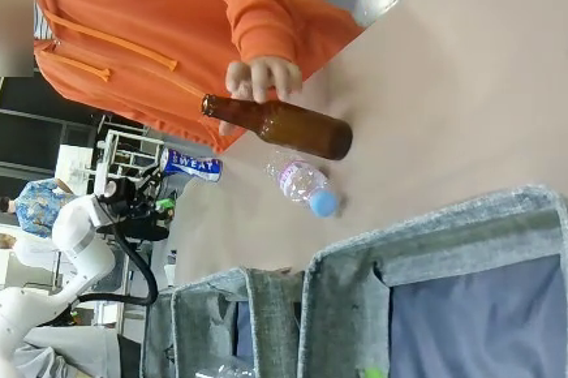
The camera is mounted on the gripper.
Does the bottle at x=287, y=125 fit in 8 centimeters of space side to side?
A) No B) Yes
B
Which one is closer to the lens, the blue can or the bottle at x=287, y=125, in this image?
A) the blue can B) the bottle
B
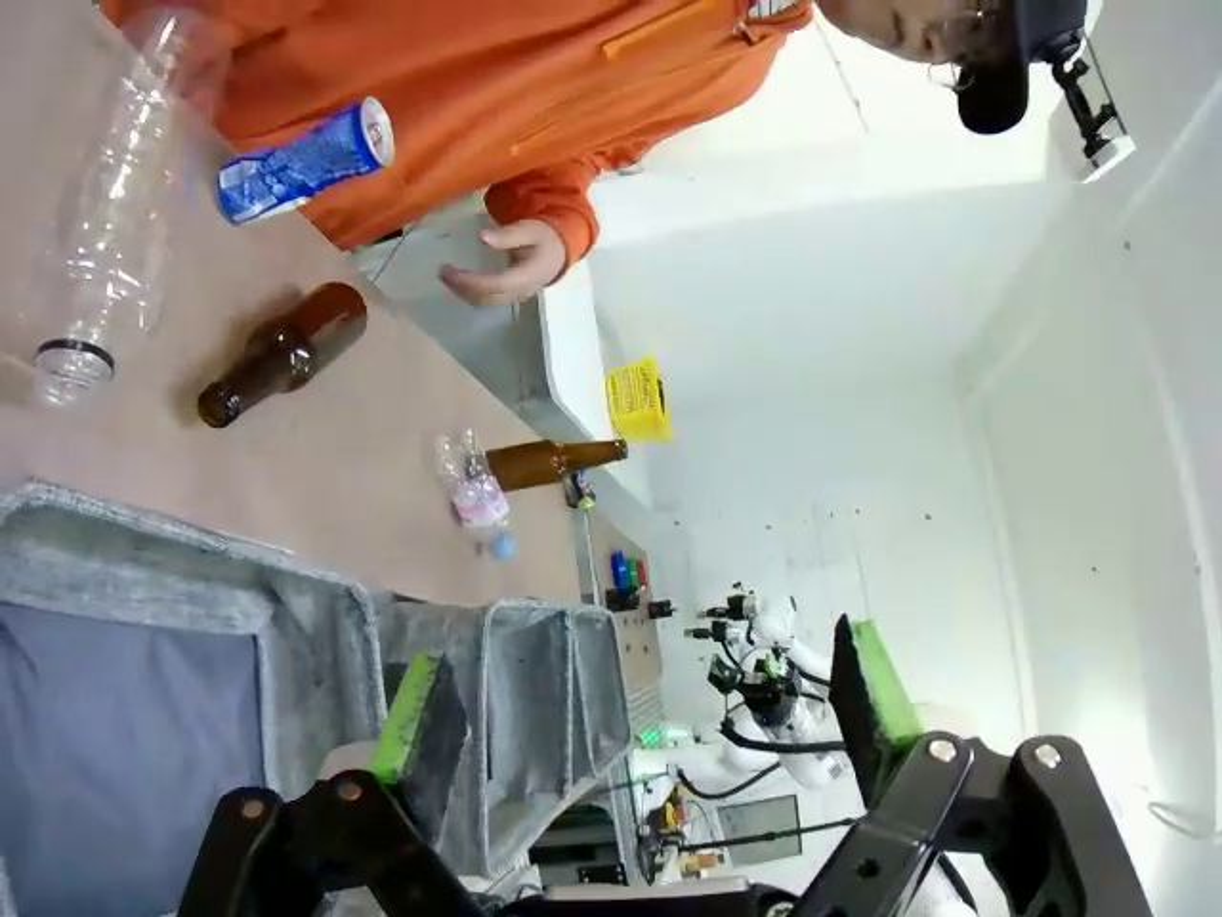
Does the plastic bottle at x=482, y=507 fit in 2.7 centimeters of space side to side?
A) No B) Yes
A
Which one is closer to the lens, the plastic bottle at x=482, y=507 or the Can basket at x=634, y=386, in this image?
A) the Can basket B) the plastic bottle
B
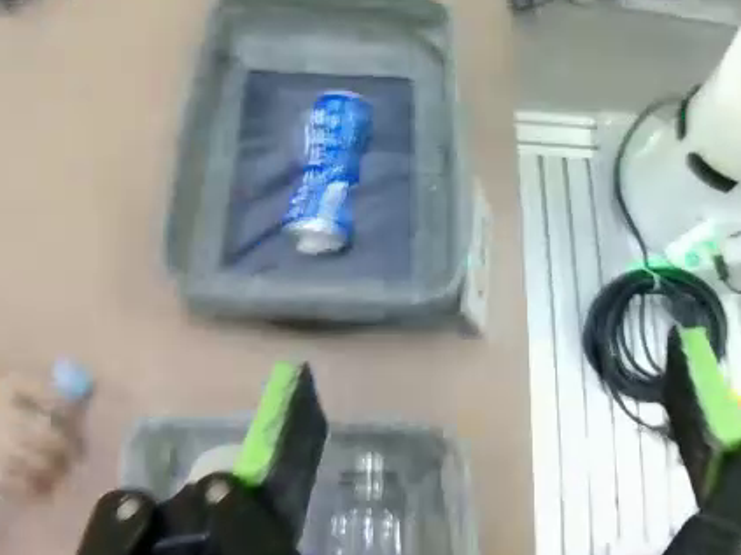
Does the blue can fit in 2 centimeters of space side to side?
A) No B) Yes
A
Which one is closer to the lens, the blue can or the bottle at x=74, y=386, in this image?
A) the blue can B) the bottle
B
